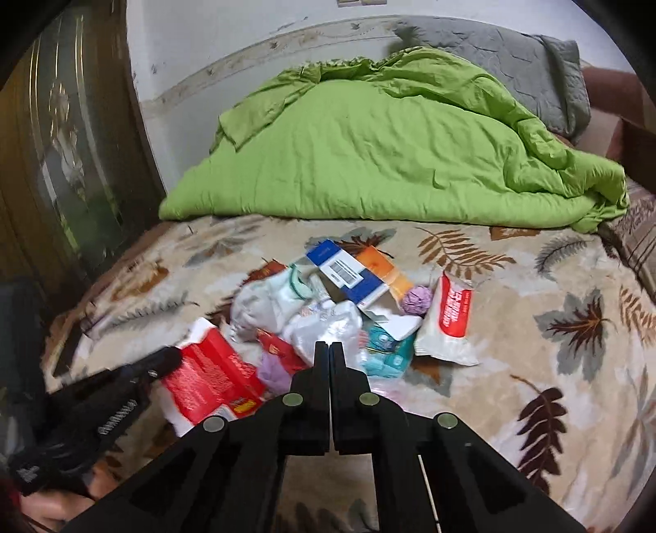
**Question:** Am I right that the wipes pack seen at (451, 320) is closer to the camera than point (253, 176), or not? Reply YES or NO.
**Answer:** YES

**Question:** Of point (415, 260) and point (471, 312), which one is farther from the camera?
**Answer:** Point (415, 260) is more distant.

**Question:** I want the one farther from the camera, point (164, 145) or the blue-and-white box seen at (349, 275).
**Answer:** The farther one is point (164, 145).

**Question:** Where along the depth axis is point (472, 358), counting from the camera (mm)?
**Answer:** Maybe 199 millimeters.

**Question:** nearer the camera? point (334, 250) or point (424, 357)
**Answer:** That would be point (424, 357).

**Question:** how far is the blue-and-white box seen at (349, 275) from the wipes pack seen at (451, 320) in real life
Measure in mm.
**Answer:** Close to 109 millimeters.

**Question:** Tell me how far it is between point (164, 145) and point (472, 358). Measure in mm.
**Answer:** approx 1356 millimeters

